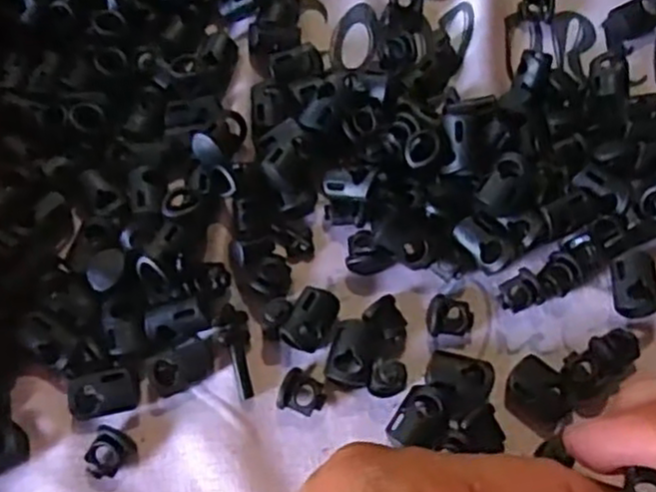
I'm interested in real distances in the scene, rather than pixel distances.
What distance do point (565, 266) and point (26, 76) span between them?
7.99 inches

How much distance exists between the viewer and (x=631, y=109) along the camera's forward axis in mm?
254

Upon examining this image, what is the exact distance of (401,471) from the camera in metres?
0.15

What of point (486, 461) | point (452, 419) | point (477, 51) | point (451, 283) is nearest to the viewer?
point (486, 461)

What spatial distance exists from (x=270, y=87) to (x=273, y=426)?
0.391 feet

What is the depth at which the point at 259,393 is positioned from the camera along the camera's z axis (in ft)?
0.73

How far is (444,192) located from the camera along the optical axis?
0.24 meters

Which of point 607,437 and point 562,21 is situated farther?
point 562,21

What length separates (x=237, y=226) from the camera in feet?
0.78

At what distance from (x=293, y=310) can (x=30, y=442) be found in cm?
8.9

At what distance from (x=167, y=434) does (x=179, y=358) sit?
0.02 m

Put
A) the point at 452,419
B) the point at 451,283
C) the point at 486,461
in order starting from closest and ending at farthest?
1. the point at 486,461
2. the point at 452,419
3. the point at 451,283

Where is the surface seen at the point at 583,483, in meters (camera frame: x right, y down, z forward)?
(0.060, 0.056, 0.168)

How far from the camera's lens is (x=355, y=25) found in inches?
10.90

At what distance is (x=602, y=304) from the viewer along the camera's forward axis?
9.23 inches

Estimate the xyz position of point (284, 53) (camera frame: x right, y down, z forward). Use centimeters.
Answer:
(-1.6, -7.1, 25.7)

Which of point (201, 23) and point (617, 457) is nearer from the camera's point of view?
point (617, 457)

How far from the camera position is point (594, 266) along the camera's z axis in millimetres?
233

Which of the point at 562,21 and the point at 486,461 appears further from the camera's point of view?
the point at 562,21

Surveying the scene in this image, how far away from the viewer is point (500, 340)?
9.07 inches

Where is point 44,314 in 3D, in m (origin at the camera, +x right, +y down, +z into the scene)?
(-0.088, 0.021, 0.219)

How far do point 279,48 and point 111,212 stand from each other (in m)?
0.09

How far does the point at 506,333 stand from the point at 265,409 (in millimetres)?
81
